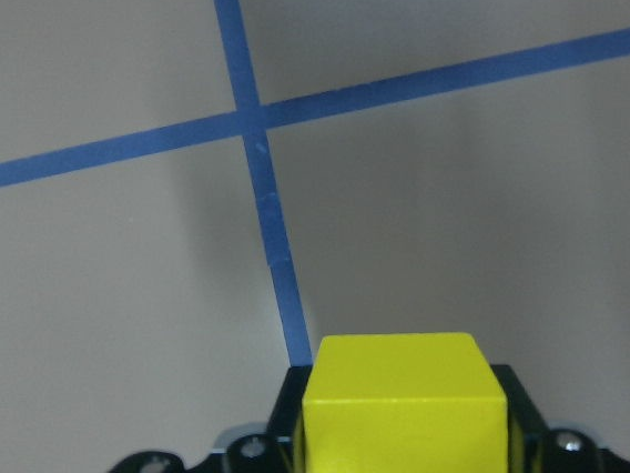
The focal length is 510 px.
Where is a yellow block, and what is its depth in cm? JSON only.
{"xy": [397, 403], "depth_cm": 13.0}
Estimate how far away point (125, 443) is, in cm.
22.1
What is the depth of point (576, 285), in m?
0.212
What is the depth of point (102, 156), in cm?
21.2
